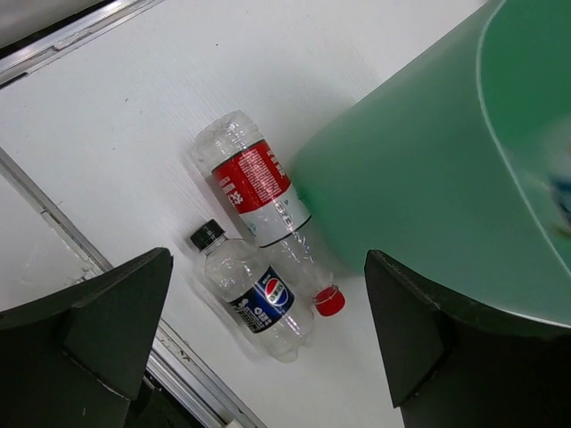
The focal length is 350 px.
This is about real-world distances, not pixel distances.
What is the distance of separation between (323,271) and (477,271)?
7.45 inches

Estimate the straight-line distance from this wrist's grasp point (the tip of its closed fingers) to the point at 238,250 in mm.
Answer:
186

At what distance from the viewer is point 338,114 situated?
16.84 inches

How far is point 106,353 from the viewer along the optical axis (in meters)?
0.096

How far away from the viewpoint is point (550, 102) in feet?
0.985

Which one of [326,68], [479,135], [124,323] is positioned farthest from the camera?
[326,68]

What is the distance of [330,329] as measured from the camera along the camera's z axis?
0.403m

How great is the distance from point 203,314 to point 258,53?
0.959 feet

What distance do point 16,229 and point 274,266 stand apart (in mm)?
232

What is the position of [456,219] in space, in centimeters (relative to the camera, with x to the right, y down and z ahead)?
(10.3, 0.1, 20.2)

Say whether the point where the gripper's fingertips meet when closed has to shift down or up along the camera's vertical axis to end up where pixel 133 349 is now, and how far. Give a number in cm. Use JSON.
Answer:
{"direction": "down", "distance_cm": 2.6}

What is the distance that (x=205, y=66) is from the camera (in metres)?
0.375

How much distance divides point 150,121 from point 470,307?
0.340 m

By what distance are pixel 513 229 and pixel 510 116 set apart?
21.3 cm

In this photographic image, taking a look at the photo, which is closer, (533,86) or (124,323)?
(124,323)

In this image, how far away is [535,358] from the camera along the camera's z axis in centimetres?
5.0

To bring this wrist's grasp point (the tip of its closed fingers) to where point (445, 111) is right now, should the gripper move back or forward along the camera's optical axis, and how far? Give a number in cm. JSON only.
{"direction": "forward", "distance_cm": 2.5}

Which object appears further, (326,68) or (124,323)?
(326,68)

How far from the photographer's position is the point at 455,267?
230 mm

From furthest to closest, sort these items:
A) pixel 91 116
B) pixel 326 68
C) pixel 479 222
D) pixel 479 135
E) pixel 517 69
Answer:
1. pixel 326 68
2. pixel 91 116
3. pixel 517 69
4. pixel 479 222
5. pixel 479 135

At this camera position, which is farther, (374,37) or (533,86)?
(374,37)

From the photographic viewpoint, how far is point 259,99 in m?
0.393

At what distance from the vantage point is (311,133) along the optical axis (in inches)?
16.27

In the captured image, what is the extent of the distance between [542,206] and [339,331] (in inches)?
9.48

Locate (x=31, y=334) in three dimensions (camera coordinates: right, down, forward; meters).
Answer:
(-0.048, 0.023, 0.067)

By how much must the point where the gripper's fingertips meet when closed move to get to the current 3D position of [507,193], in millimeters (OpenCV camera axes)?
(112, -28, 13)

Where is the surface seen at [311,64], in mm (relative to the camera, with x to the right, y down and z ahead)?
(40, -184, 420)
